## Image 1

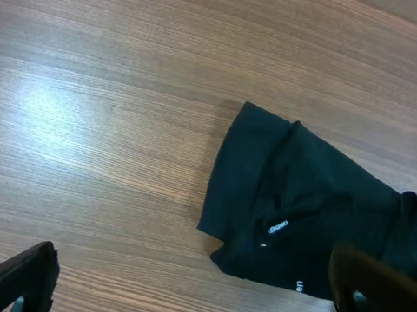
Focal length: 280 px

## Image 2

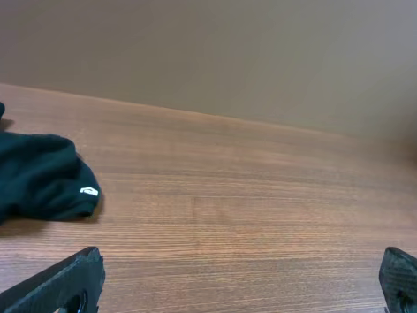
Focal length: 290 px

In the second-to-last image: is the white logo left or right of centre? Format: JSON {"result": "right"}
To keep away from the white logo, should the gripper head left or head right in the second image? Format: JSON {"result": "right"}
